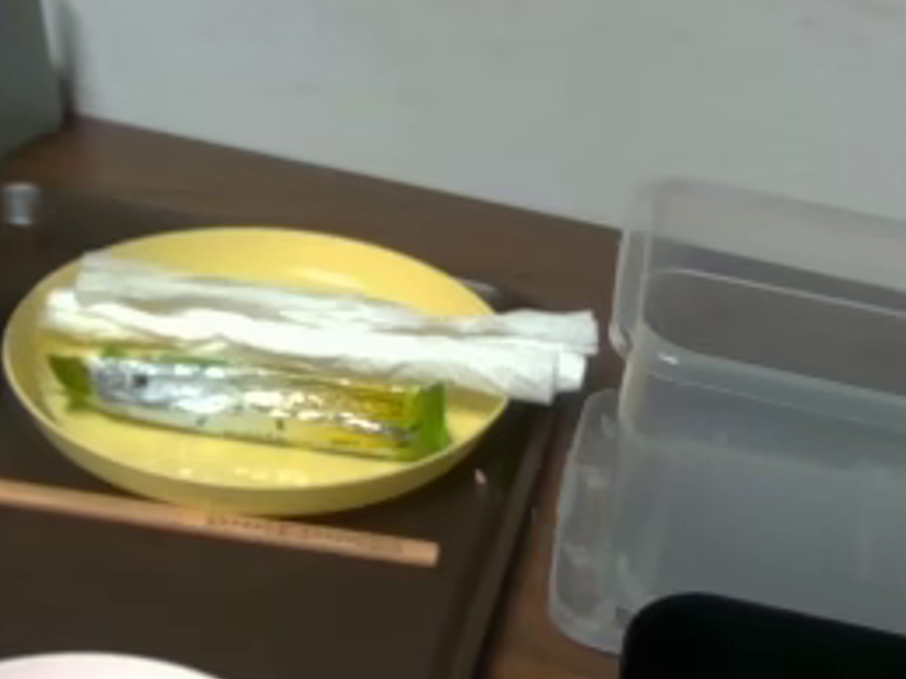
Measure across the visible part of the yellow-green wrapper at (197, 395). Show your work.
Actual size ≈ 13.3 cm
Endpoints: (58, 378), (447, 426)
Size in pixels = √((447 - 58)² + (426 - 378)²) = 392 px
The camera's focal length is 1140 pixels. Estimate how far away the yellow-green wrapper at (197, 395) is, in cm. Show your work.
Depth = focal length · actual size / size in pixels = 1140 · 13.3 / 392 = 38.7 cm
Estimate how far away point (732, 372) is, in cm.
29.8
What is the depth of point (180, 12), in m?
0.597
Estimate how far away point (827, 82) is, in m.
0.555
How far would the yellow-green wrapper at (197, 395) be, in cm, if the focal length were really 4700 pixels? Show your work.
Depth = focal length · actual size / size in pixels = 4700 · 13.3 / 392 = 159.5 cm
